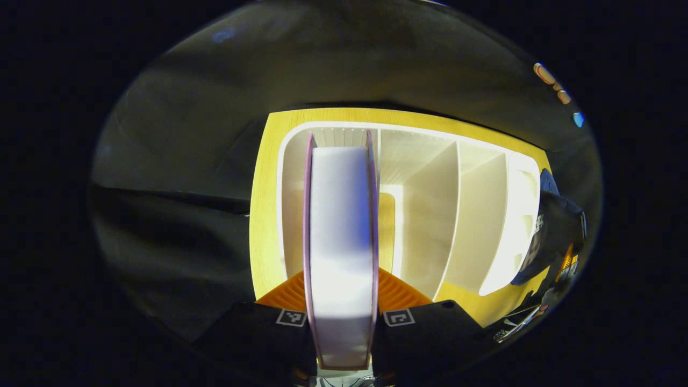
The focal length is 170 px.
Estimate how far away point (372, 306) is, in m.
0.077
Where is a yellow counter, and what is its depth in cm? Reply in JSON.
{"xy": [263, 215], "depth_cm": 33.6}
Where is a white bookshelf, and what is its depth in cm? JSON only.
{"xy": [472, 215], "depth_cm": 24.1}
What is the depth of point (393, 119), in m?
0.341
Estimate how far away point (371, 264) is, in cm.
8.8
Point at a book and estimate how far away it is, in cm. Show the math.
Pixel: (341, 252)
Edge pixels: (303, 251), (378, 251)
Apparent size = 378 - 303 = 75 px
True size ~ 4.1 cm
Distance = focal length * true size / apparent size = 170 * 4.1 / 75 = 9.3 cm
